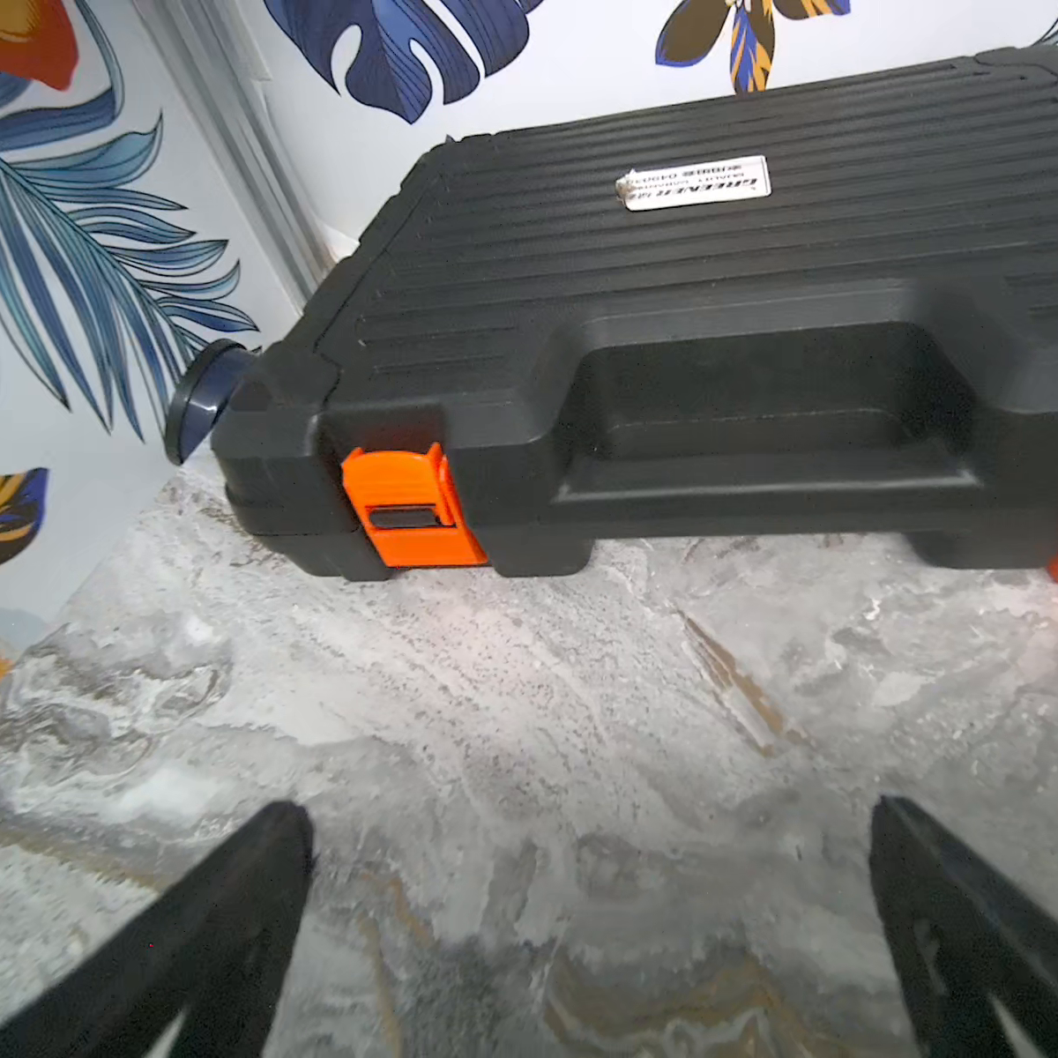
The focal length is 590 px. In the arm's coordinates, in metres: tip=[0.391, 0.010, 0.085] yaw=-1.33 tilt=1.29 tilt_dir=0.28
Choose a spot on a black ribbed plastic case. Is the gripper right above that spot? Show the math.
Black ribbed plastic case: pixel (814, 301)
Going straight down, the gripper lands at: (634, 951)
Offset right in the picture: about 0.071 m
Offset up in the picture: about 0.140 m
Picture right, in the arm's axes = (cos(yaw), sin(yaw)) = (cos(-1.33), sin(-1.33)) = (0.238, -0.971)
Picture up, in the arm's axes = (-sin(yaw), cos(yaw)) = (0.971, 0.238)
Move = offset right * picture right + offset up * picture up = 0.071 * (0.238, -0.971) + 0.140 * (0.971, 0.238) = (0.153, -0.036) m
New position = tip + move = (0.391, 0.010) + (0.153, -0.036) = (0.544, -0.026) m
Length of the move = sqrt(0.153^2 + (-0.036)^2) = 0.157 m
Lined up (within 0.02 m)? 0.157 >= 0.02, so no
